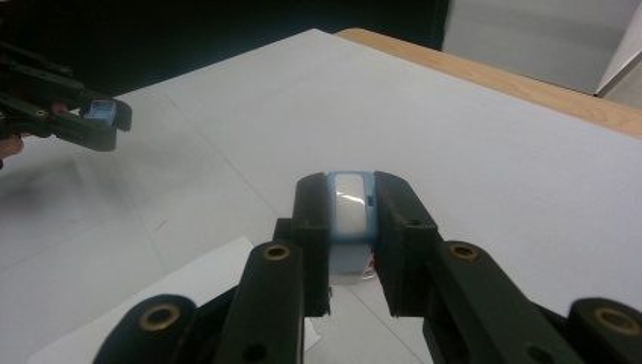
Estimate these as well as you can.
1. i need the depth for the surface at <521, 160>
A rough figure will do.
29 cm
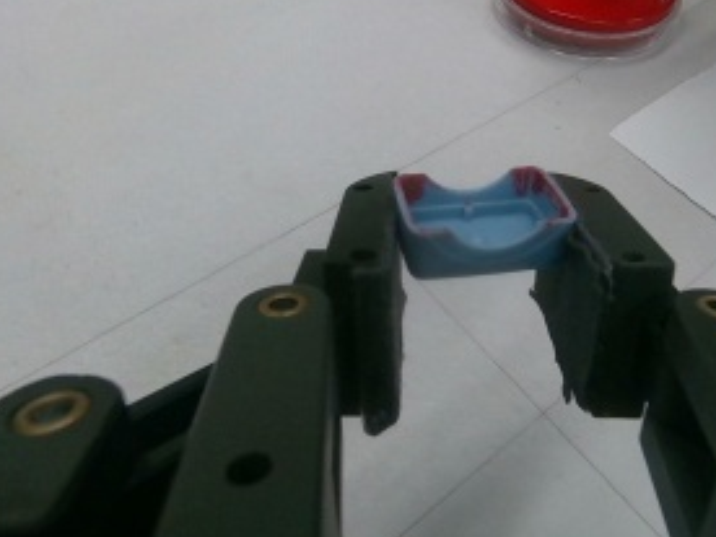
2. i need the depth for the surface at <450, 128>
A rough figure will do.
20 cm
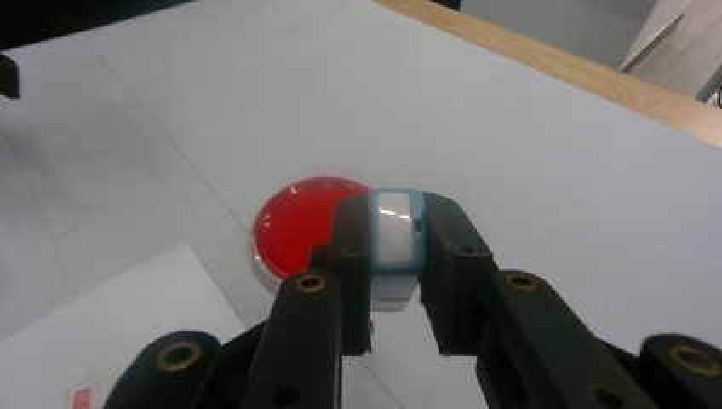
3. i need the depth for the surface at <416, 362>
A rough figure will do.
17 cm
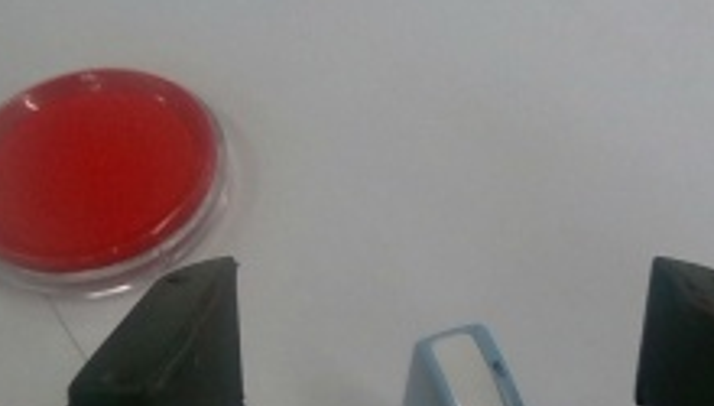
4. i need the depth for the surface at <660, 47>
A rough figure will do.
26 cm
